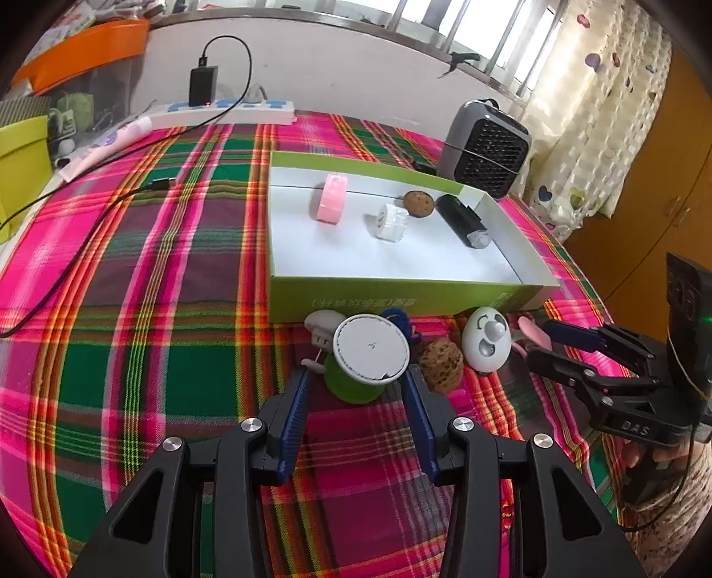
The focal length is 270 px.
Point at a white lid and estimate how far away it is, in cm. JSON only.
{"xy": [372, 350], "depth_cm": 11.4}
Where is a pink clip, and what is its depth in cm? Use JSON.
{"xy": [329, 211], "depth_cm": 19.4}
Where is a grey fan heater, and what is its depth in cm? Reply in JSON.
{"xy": [485, 149], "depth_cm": 27.4}
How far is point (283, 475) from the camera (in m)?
0.065
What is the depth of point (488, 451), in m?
0.063
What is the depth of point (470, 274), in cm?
22.0
